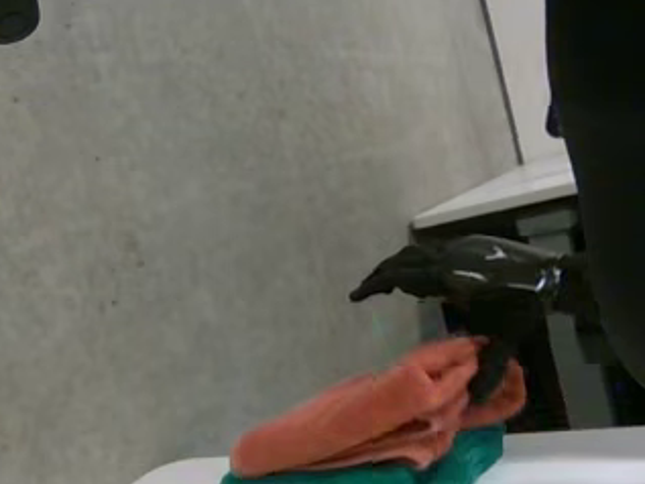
Query: What is the distance between the camera and the spot at pixel (342, 379)?
1: 142.9 centimetres
2: 351.1 centimetres
3: 224.0 centimetres
Result: 1
Query: Tell me the distance from the viewpoint to the spot at pixel (171, 306).
1: 226.4 centimetres
2: 105.1 centimetres
3: 48.8 centimetres
4: 22.7 centimetres
Result: 2
Query: What depth does the camera see the spot at pixel (316, 110) at?
1: 153.8 centimetres
2: 304.2 centimetres
3: 601.6 centimetres
Result: 1
Query: how far past the spot at pixel (92, 92) is the spot at pixel (224, 291), depth-wise
1: 28.1 centimetres
2: 16.8 centimetres
Result: 2
